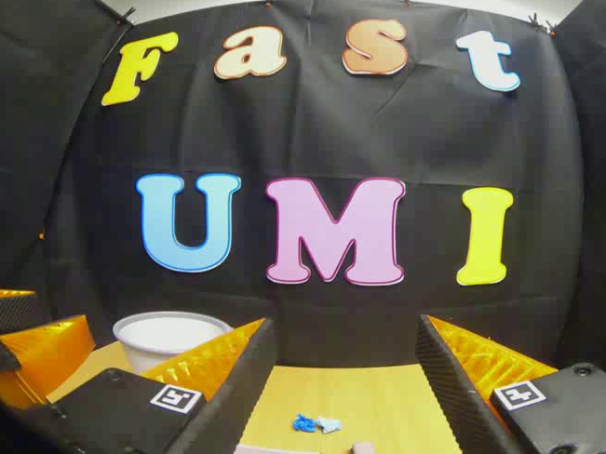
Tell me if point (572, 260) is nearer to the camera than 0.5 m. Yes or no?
no

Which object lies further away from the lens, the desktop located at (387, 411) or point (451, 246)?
Point (451, 246) is more distant.

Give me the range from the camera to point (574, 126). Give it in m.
Point (574, 126) sits about 0.611 m away.

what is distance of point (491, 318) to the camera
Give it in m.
Approximately 0.662 m.

